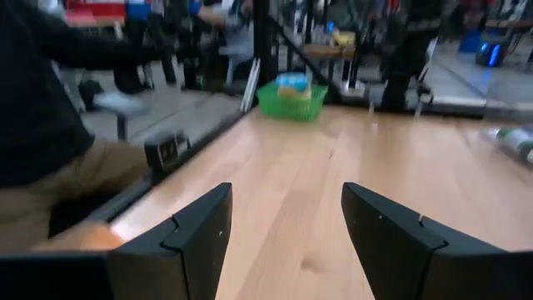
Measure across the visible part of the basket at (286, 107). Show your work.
True size ≈ 14.4 cm
Edge pixels: (259, 100), (322, 104)
Size in pixels = √((322 − 259)² + (104 − 100)²) = 63 px
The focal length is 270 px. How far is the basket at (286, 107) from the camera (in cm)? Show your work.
Distance from the camera = focal length × true size ÷ size in pixels = 270 × 14.4 ÷ 63 = 61.7 cm
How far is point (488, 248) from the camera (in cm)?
5.8
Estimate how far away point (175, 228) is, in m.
0.068
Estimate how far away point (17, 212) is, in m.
0.581
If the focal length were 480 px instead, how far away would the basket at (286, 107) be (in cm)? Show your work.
Distance from the camera = focal length × true size ÷ size in pixels = 480 × 14.4 ÷ 63 = 109.7 cm
